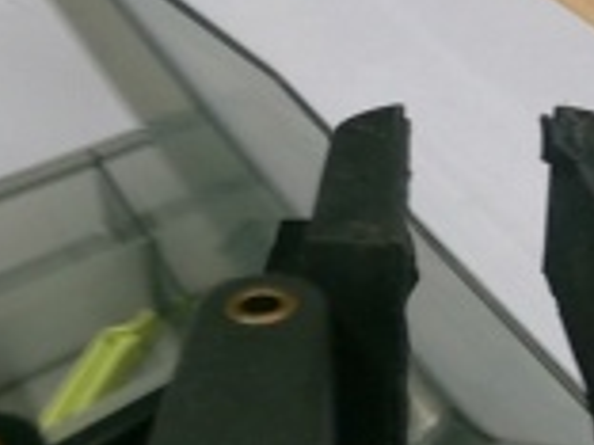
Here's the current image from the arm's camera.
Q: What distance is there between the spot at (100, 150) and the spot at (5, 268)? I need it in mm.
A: About 55 millimeters.
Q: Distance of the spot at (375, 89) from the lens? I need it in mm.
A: Its depth is about 391 millimeters.
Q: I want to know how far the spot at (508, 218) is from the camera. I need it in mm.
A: About 334 millimeters from the camera.
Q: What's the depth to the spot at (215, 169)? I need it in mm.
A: That's 170 millimeters.
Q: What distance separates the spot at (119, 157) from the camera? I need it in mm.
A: 310 millimeters, roughly.
